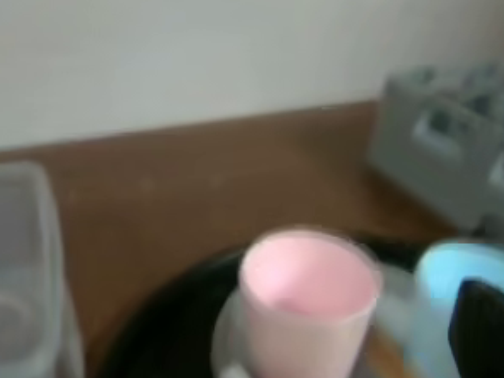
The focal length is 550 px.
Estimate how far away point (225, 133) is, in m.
0.684
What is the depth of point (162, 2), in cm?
64.4
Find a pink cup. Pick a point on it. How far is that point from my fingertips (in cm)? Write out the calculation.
Where the fingertips would meet: pixel (180, 311), depth ≈ 9.5 cm
Pink cup: pixel (309, 274), depth ≈ 34.4 cm
Ahead = object depth − fingertip depth = 34.4 − 9.5 = 24.9 cm
Right of the fingertips ≈ 7.7 cm
Down from the fingertips ≈ 6.6 cm
Straight-line distance = √(ahead² + right² + down²) = √(24.9² + 7.7² + 6.6²) = 26.9 cm
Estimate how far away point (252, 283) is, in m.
0.321
